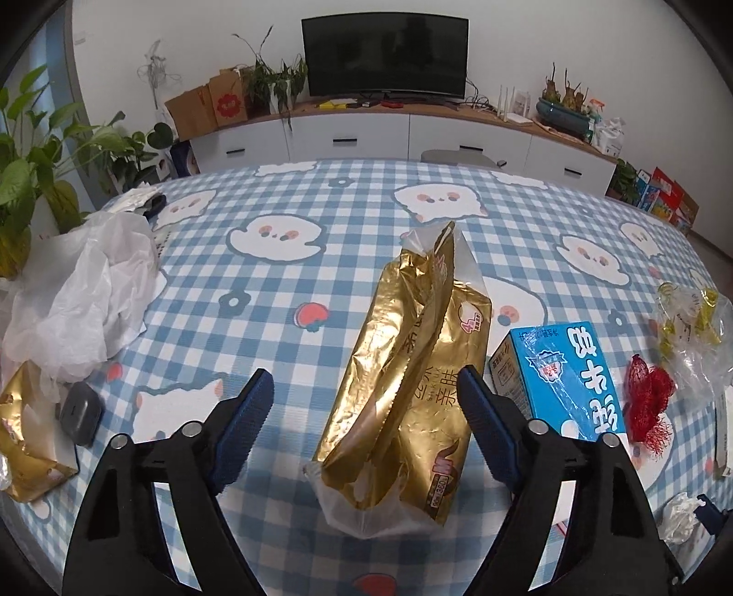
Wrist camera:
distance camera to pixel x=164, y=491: 11.6 centimeters
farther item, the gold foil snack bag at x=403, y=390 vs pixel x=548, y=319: Pixel x=548, y=319
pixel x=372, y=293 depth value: 21.2 centimeters
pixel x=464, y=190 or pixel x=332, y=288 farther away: Pixel x=464, y=190
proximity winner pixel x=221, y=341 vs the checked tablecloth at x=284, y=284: Pixel x=221, y=341
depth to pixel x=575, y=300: 19.9 centimeters
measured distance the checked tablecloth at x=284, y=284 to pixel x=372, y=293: 7.1 centimeters
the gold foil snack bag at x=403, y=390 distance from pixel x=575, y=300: 20.8 centimeters
